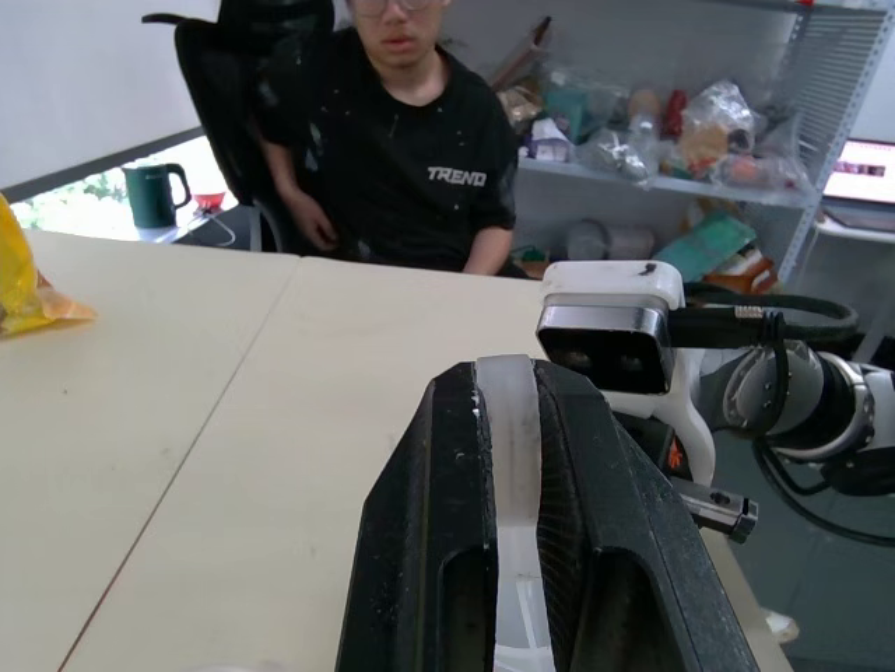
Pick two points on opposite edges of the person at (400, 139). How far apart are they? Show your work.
Actual size ≈ 47.9 cm
Edge pixels: (261, 147), (515, 134)
Size in pixels = √((515 − 261)² + (147 − 134)²) = 254 px
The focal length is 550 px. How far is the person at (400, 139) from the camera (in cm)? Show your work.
Depth = focal length × actual size ÷ size in pixels = 550 × 47.9 ÷ 254 = 103.7 cm
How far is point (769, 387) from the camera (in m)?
0.271
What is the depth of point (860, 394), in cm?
29.9
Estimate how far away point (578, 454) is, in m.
0.070
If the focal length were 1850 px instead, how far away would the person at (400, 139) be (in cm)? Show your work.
Depth = focal length × actual size ÷ size in pixels = 1850 × 47.9 ÷ 254 = 348.9 cm
